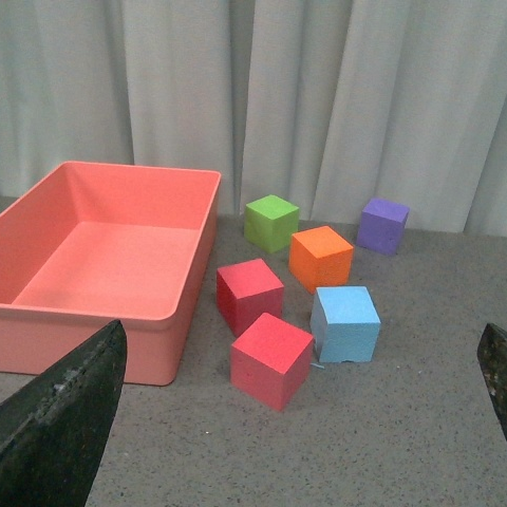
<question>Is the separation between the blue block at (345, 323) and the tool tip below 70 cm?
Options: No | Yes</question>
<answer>Yes</answer>
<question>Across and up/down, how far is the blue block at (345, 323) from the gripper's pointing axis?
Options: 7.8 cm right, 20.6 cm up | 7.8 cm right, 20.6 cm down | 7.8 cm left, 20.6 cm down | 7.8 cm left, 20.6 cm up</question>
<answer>7.8 cm right, 20.6 cm down</answer>
